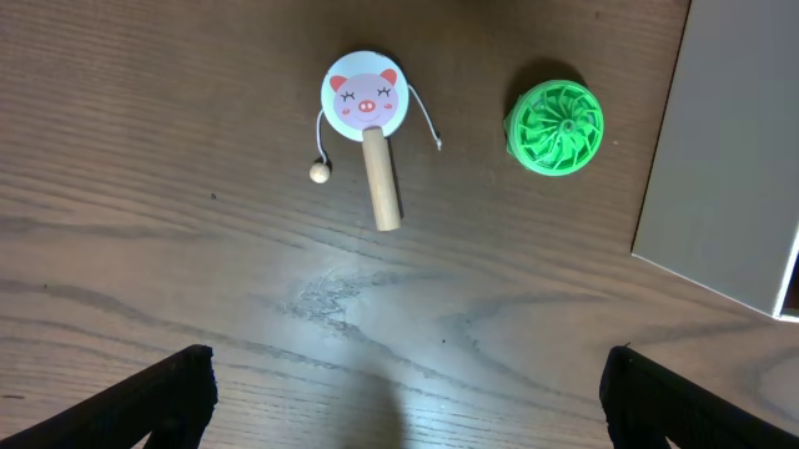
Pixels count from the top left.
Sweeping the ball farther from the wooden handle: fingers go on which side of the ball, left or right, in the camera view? Left.
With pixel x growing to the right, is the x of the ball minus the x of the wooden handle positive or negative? Positive.
